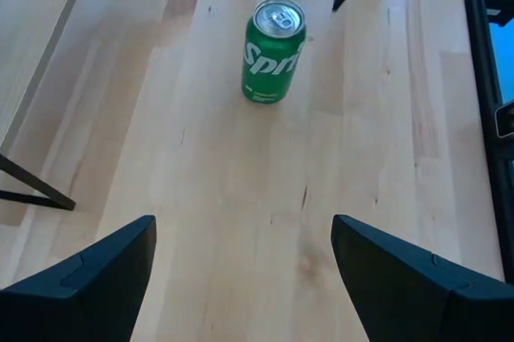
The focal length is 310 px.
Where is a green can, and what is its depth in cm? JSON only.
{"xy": [274, 52], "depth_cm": 32.7}
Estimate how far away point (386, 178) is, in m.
0.387
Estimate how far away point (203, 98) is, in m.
0.428
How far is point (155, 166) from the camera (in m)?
0.394
